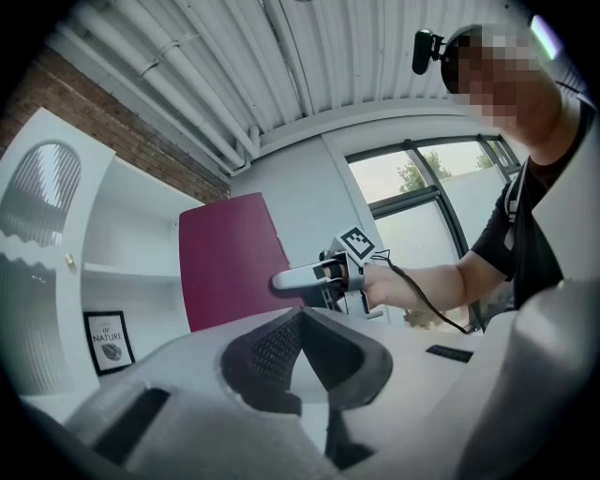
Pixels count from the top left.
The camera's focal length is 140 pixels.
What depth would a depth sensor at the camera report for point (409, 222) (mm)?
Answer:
1169 millimeters
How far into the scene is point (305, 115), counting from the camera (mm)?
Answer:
1214 millimeters
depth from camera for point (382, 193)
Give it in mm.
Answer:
1313 millimeters
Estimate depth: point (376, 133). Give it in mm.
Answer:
1196 millimeters
